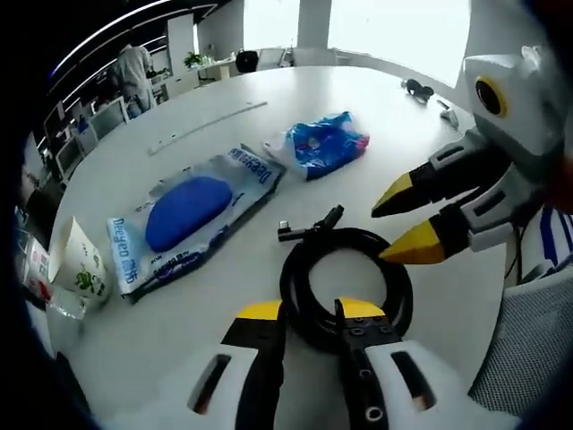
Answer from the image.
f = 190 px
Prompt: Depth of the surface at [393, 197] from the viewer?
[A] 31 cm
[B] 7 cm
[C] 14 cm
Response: C

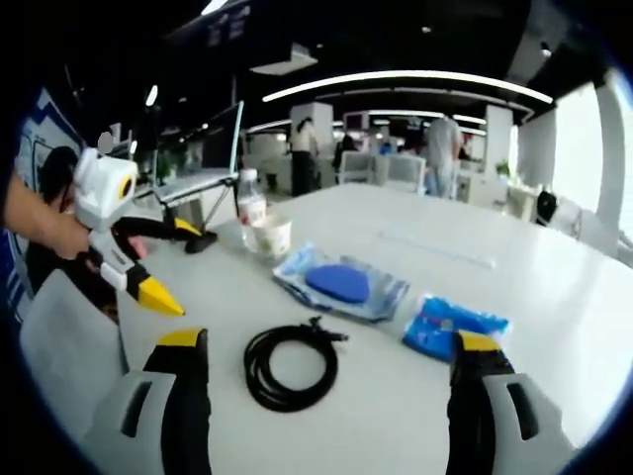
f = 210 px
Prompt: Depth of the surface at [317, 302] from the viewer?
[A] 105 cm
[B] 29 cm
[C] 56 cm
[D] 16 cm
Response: B

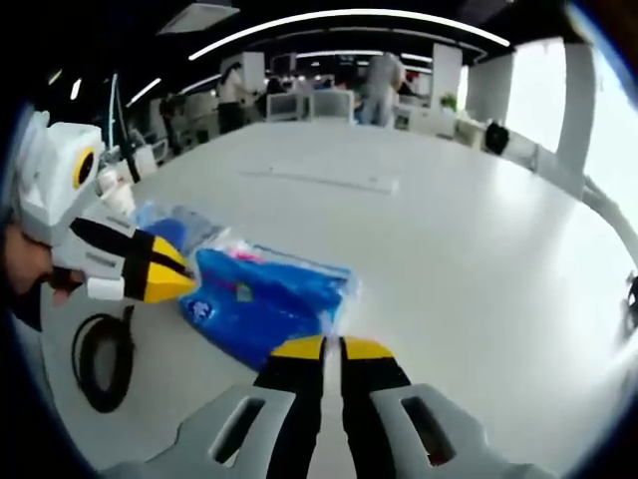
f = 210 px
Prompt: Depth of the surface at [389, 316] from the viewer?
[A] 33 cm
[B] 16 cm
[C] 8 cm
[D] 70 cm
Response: B

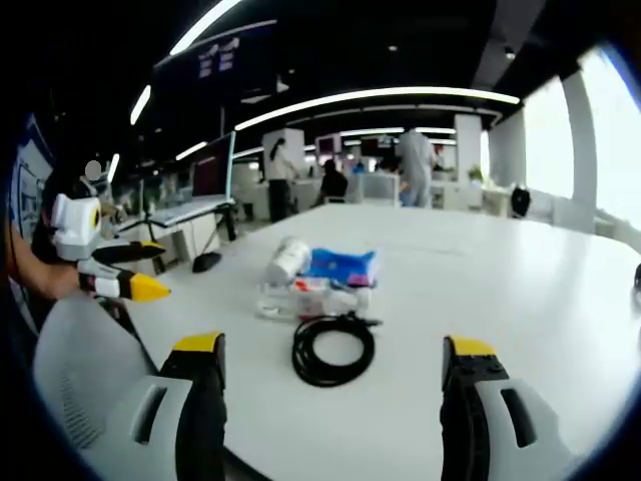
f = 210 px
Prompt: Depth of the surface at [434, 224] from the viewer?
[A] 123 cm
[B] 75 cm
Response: B

